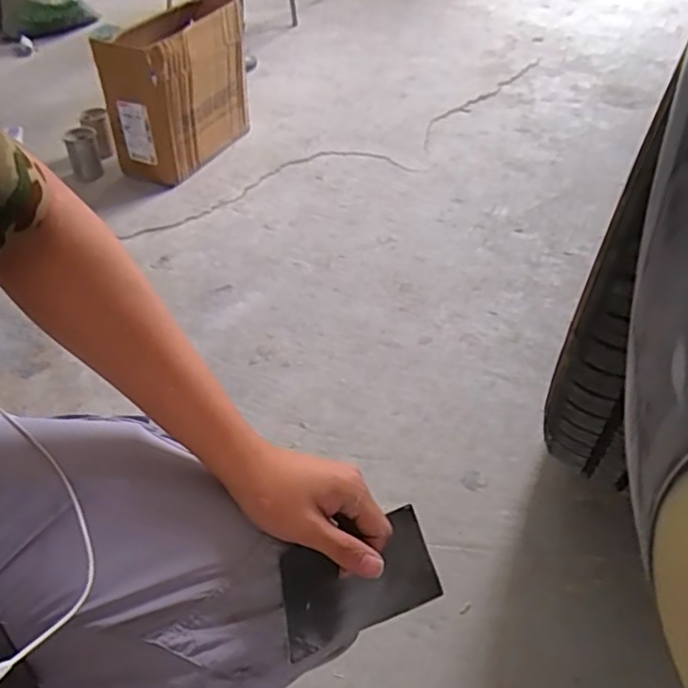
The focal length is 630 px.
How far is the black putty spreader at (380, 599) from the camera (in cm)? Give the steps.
Endpoints: (284, 612), (431, 558)
Real size ≈ 11.7 cm
Apparent size = sqrt((431 - 284)^2 + (612 - 558)^2) = 157 px
Distance = focal length * real size / apparent size = 630 * 11.7 / 157 = 46.9 cm
